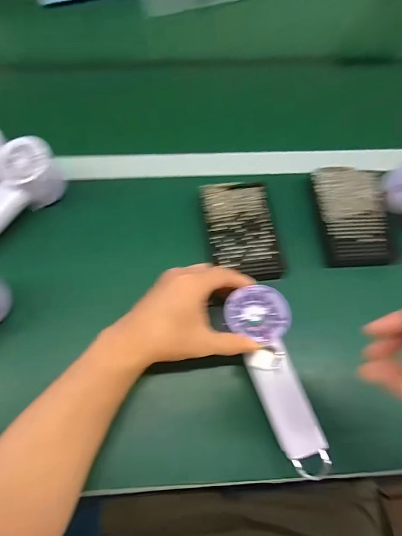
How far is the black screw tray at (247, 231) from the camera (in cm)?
43.7
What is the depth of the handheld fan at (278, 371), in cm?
34.6
